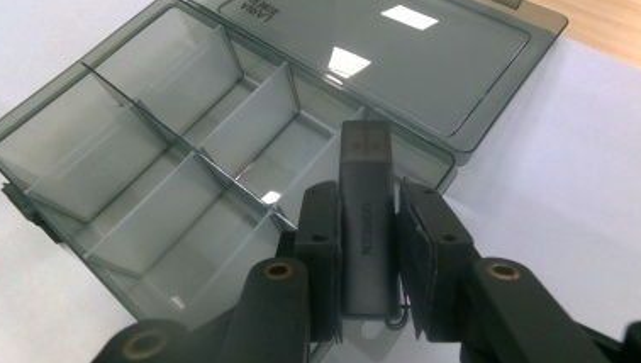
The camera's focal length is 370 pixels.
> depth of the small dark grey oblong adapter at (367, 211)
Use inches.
3.8 in
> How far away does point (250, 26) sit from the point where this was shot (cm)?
23.9 cm
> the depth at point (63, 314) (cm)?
18.7 cm
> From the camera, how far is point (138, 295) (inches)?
7.3 in
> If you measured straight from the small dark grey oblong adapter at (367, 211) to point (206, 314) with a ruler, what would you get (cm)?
8.7 cm
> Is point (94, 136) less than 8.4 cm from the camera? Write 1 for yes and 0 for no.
0
